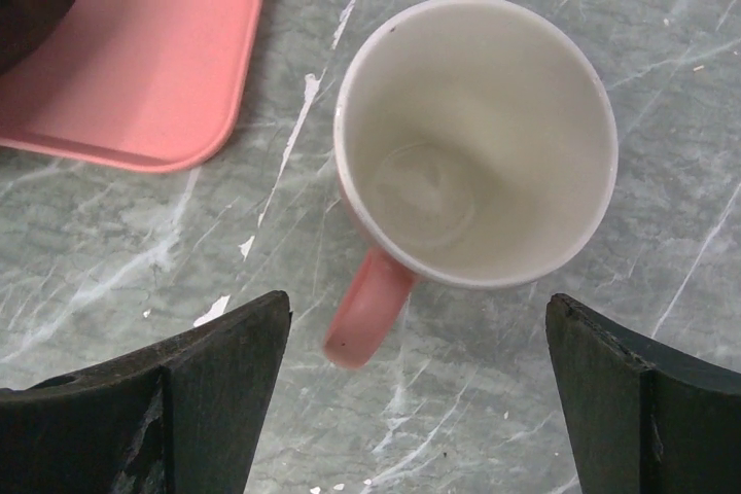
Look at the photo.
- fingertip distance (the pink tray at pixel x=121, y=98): 16.3 cm
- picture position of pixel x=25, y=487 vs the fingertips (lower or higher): lower
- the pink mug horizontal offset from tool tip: 2.5 cm right
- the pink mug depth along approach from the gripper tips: 8.5 cm
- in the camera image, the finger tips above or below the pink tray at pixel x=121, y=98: below
